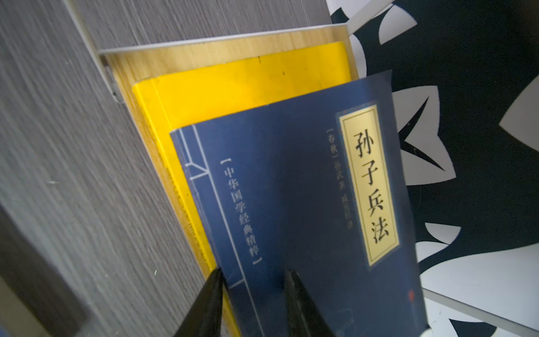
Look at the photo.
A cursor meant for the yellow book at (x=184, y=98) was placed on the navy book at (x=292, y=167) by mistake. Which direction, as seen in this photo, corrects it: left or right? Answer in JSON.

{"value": "left"}

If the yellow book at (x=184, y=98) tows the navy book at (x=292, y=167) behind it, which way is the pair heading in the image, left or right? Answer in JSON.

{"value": "left"}

